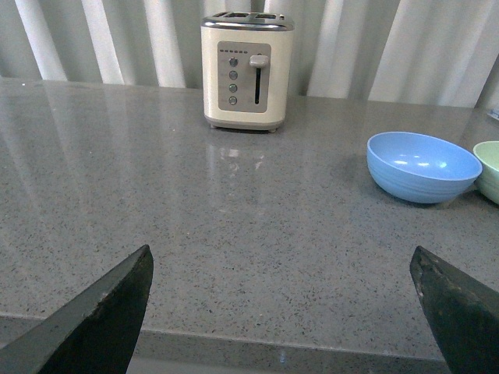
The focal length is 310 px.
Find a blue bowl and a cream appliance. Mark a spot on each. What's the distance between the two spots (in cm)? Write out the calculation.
Blue bowl: at (419, 167), depth: about 44.6 cm
Cream appliance: at (246, 46), depth: about 48.1 cm
Gap in the image plane: about 31.5 cm
Depth gap = 48.1 - 44.6 = 3.5 cm
Straight-line distance = sqrt(gap in the image plane^2 + depth gap^2) = sqrt(31.5^2 + 3.5^2) = 31.7 cm
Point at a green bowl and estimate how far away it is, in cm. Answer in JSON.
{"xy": [486, 151], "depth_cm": 43.3}
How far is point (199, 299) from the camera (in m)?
0.261
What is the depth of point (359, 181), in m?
0.438
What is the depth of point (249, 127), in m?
0.558
